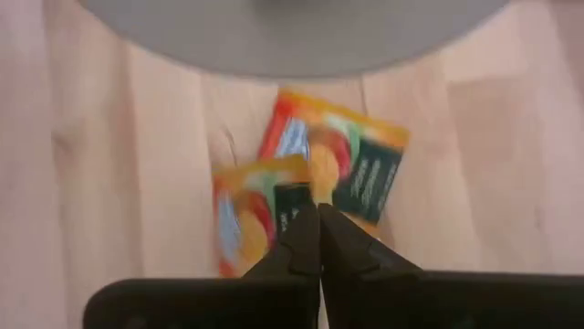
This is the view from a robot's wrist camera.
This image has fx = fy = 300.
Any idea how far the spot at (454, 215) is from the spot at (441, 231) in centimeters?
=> 1.2
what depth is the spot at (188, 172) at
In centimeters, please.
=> 17.4
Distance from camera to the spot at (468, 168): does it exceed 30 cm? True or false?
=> false
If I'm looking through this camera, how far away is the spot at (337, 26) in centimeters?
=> 17.7
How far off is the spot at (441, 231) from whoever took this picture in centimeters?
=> 16.3
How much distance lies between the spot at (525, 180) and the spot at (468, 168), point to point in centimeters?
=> 3.1
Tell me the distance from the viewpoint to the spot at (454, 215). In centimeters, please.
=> 16.3
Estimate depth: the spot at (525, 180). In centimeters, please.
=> 16.3
